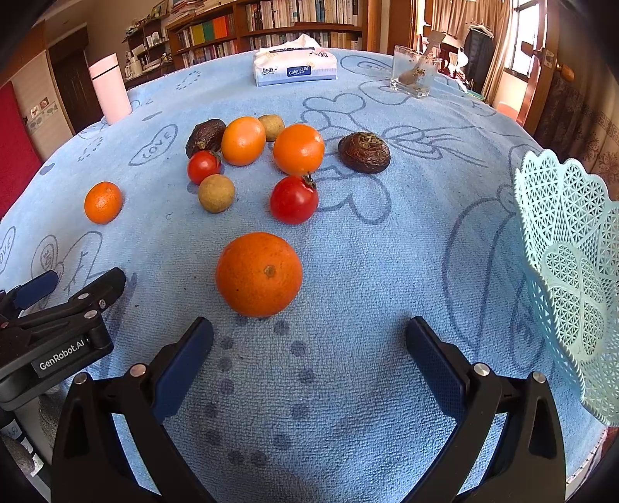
Question: What's the distance between the brown longan @ (216, 192) and the point at (312, 133)? Answer in a sentence.
Answer: The point at (312, 133) lies at a distance from the brown longan @ (216, 192) of about 7.8 cm.

Question: What distance is the tomato @ (294, 199) from the camera at? Answer in a sentence.
Answer: The tomato @ (294, 199) has a depth from the camera of 12.8 cm.

Question: How much distance separates the camera from the point at (139, 141)? Answer in a sentence.
Answer: From the viewpoint of this photo, the point at (139, 141) is 22.9 cm away.

Question: Where in the image do you see a large orange, and how far from the camera (in cm)?
Answer: (258, 274), 9.3 cm

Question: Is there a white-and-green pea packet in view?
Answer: nope

Question: Please report the distance between the lens and the blue towel-covered table @ (348, 387). Answer in a sentence.
Answer: The distance between the lens and the blue towel-covered table @ (348, 387) is 8.9 cm.

